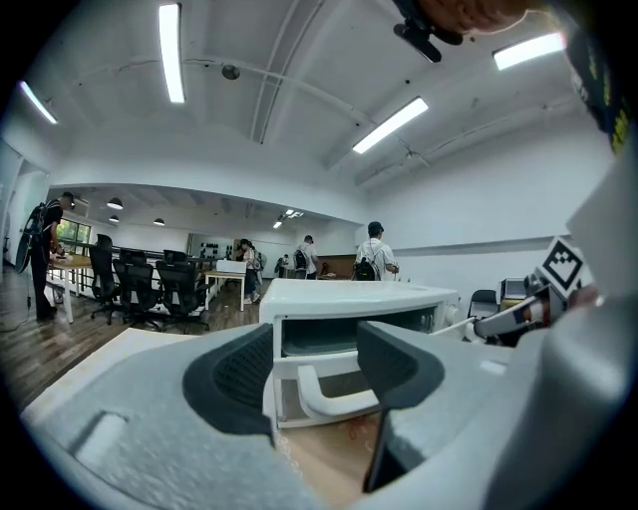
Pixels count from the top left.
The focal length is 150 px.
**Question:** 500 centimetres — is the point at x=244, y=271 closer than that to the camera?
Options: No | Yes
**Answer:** Yes

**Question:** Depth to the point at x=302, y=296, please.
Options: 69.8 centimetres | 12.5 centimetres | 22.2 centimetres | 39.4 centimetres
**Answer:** 22.2 centimetres

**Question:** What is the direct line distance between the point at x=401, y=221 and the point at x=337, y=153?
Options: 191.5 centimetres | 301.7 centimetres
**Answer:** 191.5 centimetres

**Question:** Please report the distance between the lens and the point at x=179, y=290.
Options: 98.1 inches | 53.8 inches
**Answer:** 53.8 inches

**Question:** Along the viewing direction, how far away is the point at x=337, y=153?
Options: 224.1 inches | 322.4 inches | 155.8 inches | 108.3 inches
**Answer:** 108.3 inches

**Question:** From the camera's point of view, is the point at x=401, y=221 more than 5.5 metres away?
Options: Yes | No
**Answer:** No

